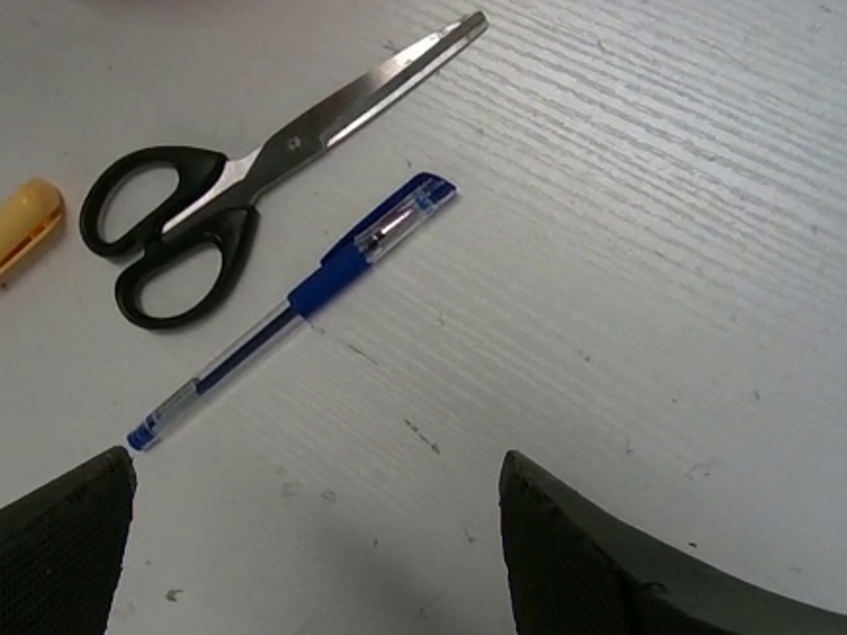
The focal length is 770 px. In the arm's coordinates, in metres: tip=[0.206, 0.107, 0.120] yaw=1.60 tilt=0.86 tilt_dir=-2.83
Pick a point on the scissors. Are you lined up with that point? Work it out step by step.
Scissors: at (211, 209)
Going straight down, the gripper lands at: (432, 410)
Gap right in the picture: about -0.077 m
Gap up in the picture: about 0.068 m
Picture right, in the arm's axes = (cos(yaw), sin(yaw)) = (cos(1.60), sin(1.60)) = (-0.029, 1.000)
Picture up, in the arm's axes = (-sin(yaw), cos(yaw)) = (-1.000, -0.029)
Move = gap right * picture right + gap up * picture up = -0.077 * (-0.029, 1.000) + 0.068 * (-1.000, -0.029) = (-0.066, -0.079) m
Target = tip + move = (0.206, 0.107) + (-0.066, -0.079) = (0.140, 0.028) m
Length of the move = sqrt((-0.066)^2 + (-0.079)^2) = 0.103 m
Lined up (within 0.02 m)? 0.103 >= 0.02, so no
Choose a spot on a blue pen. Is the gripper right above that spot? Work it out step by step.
Blue pen: at (427, 193)
Going straight down, the gripper lands at: (432, 410)
Gap right in the picture: about -0.001 m
Gap up in the picture: about 0.070 m
Picture right, in the arm's axes = (cos(yaw), sin(yaw)) = (cos(1.60), sin(1.60)) = (-0.029, 1.000)
Picture up, in the arm's axes = (-sin(yaw), cos(yaw)) = (-1.000, -0.029)
Move = gap right * picture right + gap up * picture up = -0.001 * (-0.029, 1.000) + 0.070 * (-1.000, -0.029) = (-0.070, -0.003) m
Target = tip + move = (0.206, 0.107) + (-0.070, -0.003) = (0.136, 0.104) m
Length of the move = sqrt((-0.070)^2 + (-0.003)^2) = 0.070 m
Lined up (within 0.02 m)? 0.070 >= 0.02, so no
